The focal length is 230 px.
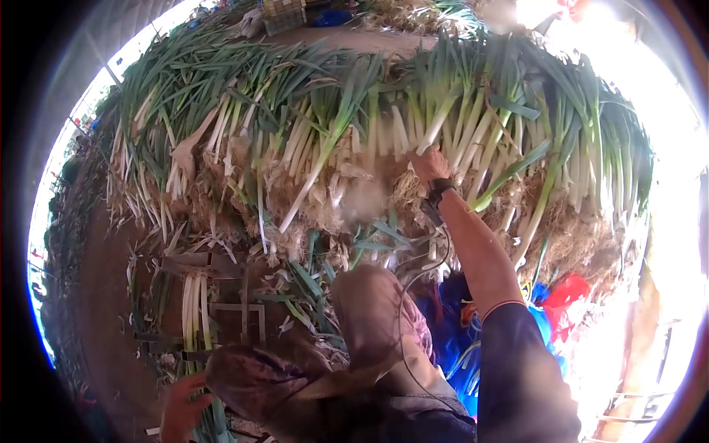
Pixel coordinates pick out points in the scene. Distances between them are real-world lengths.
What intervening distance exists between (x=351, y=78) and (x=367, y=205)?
465 mm

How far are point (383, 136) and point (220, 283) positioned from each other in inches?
35.08

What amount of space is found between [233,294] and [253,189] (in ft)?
1.540

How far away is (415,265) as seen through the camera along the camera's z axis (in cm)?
80.6

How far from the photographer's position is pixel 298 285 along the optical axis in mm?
801

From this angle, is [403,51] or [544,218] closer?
[544,218]

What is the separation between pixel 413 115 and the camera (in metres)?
0.654

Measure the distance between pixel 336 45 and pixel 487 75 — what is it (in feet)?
5.487

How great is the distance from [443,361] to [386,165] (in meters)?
0.632

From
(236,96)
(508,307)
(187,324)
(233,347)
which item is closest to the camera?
(508,307)

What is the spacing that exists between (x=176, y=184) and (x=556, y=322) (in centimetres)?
174.7

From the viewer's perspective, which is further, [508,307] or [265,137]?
[265,137]

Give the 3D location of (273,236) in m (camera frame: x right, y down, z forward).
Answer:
(-0.343, 0.040, 0.758)

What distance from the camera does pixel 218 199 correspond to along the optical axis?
776mm

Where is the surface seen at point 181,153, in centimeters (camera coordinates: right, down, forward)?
(-72.9, -27.5, 61.3)

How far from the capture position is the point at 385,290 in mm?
414

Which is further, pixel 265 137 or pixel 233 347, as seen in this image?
pixel 265 137

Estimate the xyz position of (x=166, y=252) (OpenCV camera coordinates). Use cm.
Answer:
(-114.1, 15.1, 87.7)

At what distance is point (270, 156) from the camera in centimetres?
67.1

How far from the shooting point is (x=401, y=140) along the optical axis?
608 mm

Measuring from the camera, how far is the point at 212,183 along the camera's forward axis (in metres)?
0.731

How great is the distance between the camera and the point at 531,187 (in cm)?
50.1

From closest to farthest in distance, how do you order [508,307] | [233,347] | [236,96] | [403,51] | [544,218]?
[508,307], [233,347], [544,218], [236,96], [403,51]
